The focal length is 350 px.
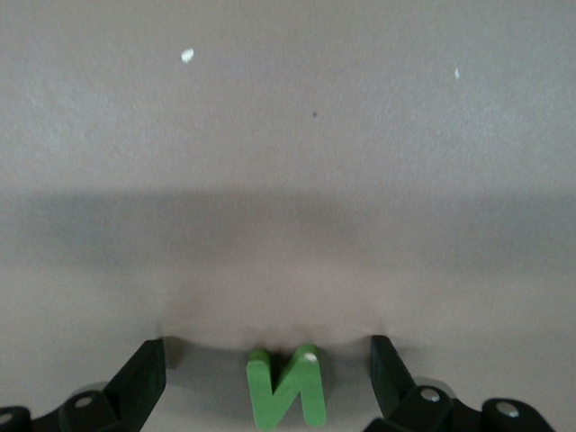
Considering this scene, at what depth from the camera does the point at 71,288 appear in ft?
0.48

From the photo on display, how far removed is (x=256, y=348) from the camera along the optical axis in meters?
0.15

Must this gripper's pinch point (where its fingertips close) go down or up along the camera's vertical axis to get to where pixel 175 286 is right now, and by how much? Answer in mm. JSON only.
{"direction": "up", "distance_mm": 31}

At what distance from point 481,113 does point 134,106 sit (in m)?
0.13

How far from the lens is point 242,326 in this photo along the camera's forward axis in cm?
14.6

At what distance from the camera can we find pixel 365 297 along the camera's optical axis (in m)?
0.14

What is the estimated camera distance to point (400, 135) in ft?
0.44

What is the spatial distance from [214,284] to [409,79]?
11.1 centimetres

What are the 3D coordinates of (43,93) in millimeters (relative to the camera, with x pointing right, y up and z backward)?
(-98, 50, -138)

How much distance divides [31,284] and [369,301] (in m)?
0.14

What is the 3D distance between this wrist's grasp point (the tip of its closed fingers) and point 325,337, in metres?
0.03

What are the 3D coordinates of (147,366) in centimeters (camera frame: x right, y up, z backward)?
(-5.4, -5.7, -13.1)

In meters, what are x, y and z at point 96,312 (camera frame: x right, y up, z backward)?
(-0.083, -0.041, -0.148)

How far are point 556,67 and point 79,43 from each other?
0.593 ft

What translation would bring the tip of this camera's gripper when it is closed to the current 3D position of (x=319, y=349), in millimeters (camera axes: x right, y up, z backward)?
(23, 4, 18)

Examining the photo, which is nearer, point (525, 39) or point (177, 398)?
point (525, 39)

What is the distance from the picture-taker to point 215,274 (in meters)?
0.14

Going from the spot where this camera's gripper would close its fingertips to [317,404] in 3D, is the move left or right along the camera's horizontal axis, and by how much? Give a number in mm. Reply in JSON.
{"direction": "right", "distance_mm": 22}

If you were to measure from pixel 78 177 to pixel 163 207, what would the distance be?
0.04 m

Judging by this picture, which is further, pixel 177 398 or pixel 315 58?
pixel 177 398

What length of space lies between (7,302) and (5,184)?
51mm

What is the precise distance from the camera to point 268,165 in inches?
5.39

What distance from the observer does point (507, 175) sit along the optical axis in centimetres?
13.2

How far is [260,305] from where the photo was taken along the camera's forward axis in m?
0.14
